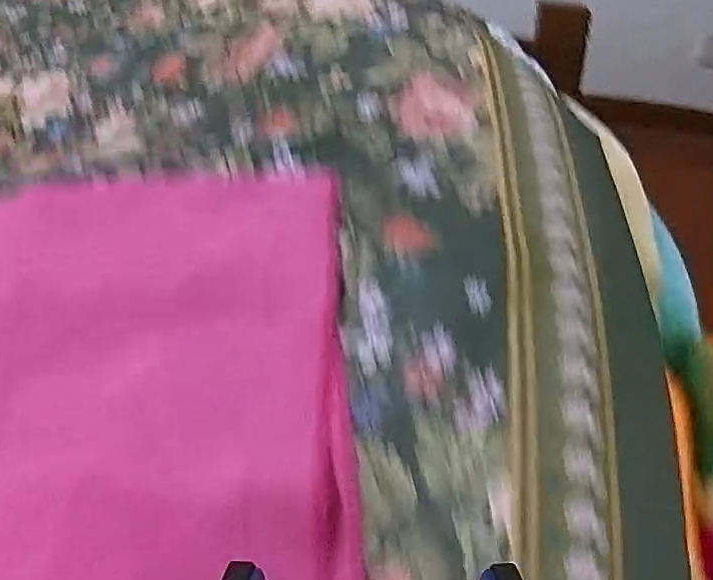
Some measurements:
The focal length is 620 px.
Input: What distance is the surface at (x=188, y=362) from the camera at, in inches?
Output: about 8.4 inches
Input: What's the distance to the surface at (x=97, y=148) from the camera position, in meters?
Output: about 0.374 meters
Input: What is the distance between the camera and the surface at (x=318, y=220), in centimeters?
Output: about 25.4 centimeters
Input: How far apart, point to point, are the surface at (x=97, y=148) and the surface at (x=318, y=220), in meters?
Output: about 0.206 meters
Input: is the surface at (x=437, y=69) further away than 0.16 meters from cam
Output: yes
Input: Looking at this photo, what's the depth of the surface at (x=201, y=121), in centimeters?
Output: about 36.7 centimeters
